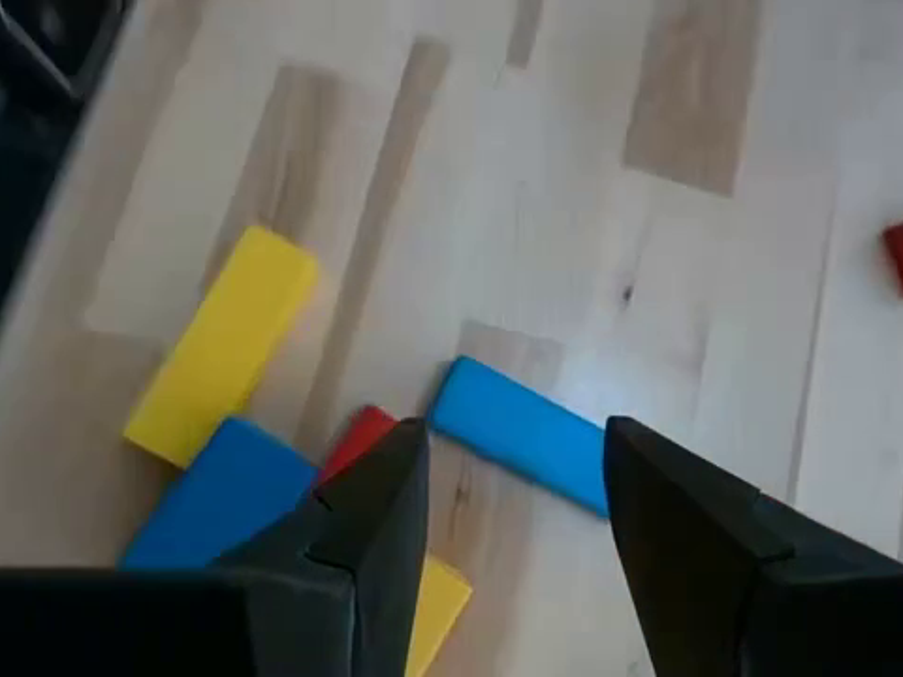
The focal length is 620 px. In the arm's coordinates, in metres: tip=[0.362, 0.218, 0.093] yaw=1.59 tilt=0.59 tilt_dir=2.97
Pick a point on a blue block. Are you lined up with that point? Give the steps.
Blue block: at (490, 412)
Where the gripper would land: (448, 461)
Error right in the picture: about 0.011 m
Error up in the picture: about 0.015 m
Picture right, in the arm's axes = (cos(yaw), sin(yaw)) = (cos(1.59), sin(1.59)) = (-0.019, 1.000)
Picture up, in the arm's axes = (-sin(yaw), cos(yaw)) = (-1.000, -0.019)
Move = error right * picture right + error up * picture up = 0.011 * (-0.019, 1.000) + 0.015 * (-1.000, -0.019) = (-0.015, 0.011) m
New position = tip + move = (0.362, 0.218) + (-0.015, 0.011) = (0.347, 0.229) m
Distance to move = sqrt((-0.015)^2 + 0.011^2) = 0.019 m
Lined up (within 0.02 m)? 0.019 < 0.02, so yes
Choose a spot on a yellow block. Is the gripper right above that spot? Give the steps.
Yellow block: at (209, 375)
Where the gripper would land: (448, 461)
Error right in the picture: about -0.074 m
Error up in the picture: about 0.024 m
Picture right, in the arm's axes = (cos(yaw), sin(yaw)) = (cos(1.59), sin(1.59)) = (-0.019, 1.000)
Picture up, in the arm's axes = (-sin(yaw), cos(yaw)) = (-1.000, -0.019)
Move = error right * picture right + error up * picture up = -0.074 * (-0.019, 1.000) + 0.024 * (-1.000, -0.019) = (-0.023, -0.074) m
New position = tip + move = (0.362, 0.218) + (-0.023, -0.074) = (0.339, 0.144) m
Distance to move = sqrt((-0.023)^2 + (-0.074)^2) = 0.077 m
Lined up (within 0.02 m)? 0.077 >= 0.02, so no
